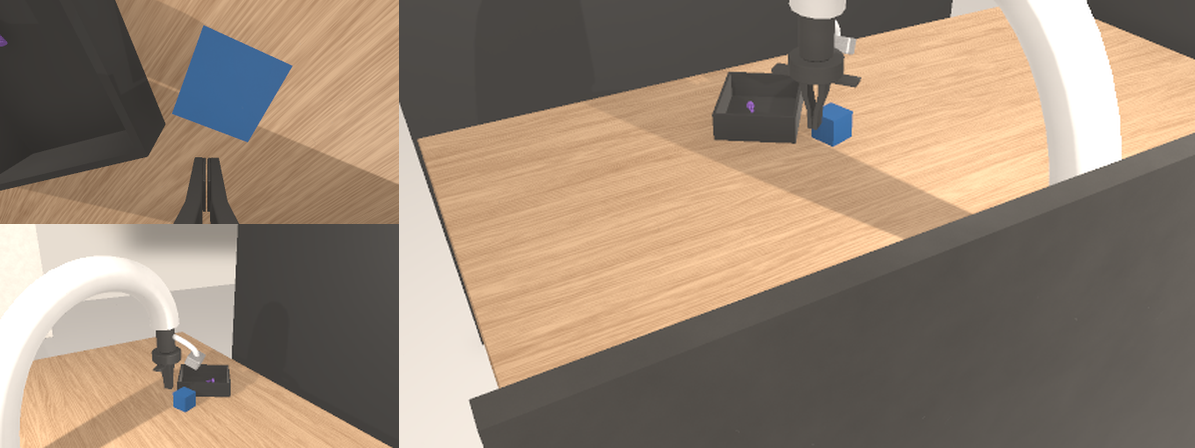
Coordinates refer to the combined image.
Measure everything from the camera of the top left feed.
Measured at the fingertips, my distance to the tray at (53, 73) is 5.0 inches.
